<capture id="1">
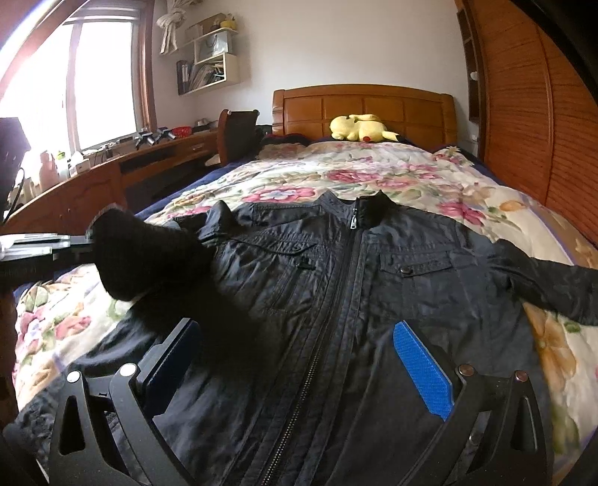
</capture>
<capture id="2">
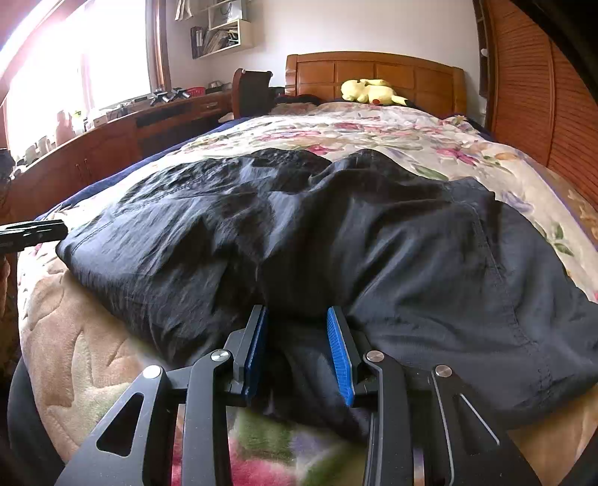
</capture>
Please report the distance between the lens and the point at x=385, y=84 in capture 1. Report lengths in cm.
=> 127 cm
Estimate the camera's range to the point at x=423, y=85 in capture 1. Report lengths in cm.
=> 118 cm
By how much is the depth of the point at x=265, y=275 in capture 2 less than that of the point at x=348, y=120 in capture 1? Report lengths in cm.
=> 116 cm
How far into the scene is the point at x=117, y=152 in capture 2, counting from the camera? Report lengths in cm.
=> 78 cm
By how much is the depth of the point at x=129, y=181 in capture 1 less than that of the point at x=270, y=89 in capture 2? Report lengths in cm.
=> 34 cm
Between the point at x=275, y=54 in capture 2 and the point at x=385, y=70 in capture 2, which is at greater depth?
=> the point at x=275, y=54 in capture 2
